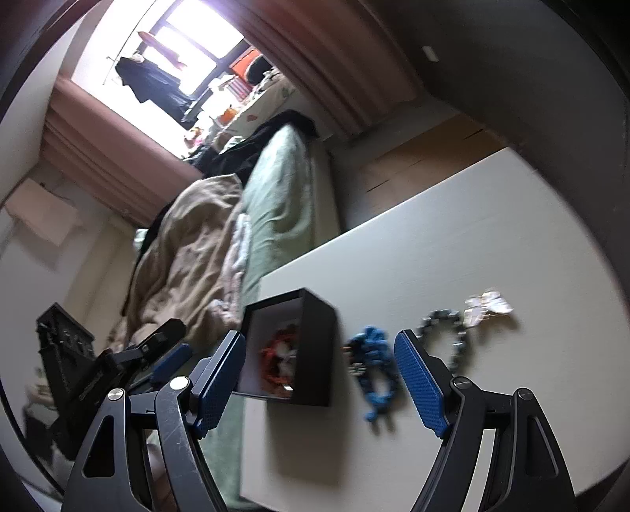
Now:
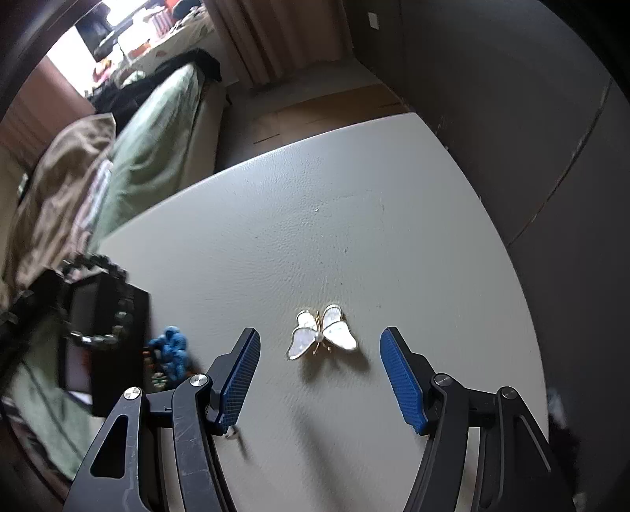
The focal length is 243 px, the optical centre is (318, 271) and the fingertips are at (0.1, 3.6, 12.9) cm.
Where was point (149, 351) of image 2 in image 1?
[350, 346]
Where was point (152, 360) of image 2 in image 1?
[353, 353]
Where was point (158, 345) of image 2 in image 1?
[360, 339]
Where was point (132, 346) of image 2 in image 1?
[324, 347]
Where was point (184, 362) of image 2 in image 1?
[389, 347]
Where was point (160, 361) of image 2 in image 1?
[364, 352]
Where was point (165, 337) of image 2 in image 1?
[365, 333]
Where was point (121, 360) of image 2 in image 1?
[317, 359]
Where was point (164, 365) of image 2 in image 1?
[367, 354]
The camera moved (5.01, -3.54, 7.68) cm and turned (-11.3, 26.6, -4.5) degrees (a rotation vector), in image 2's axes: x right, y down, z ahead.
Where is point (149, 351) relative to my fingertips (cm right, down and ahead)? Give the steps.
In image 1: (350, 346)
Lens distortion: too large to triangulate
Depth ≈ 14.4 cm
Right of the camera ≈ -12.8 cm
Down from the camera ≈ 6.1 cm
Offset = (right, down, depth) - fingertips = (-12.8, 6.1, 14.4) - (0.1, 3.6, 12.9) = (-12.9, 2.5, 1.5) cm
Between the fingers? no
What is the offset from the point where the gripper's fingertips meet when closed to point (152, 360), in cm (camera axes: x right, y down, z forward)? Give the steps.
In image 1: (353, 353)
Lens distortion: too large to triangulate
Depth ≈ 14.4 cm
Right of the camera ≈ -12.6 cm
Down from the camera ≈ 6.8 cm
Offset = (right, down, depth) - fingertips = (-12.6, 6.8, 14.4) - (0.1, 3.6, 12.9) = (-12.7, 3.2, 1.5) cm
Between the fingers? no
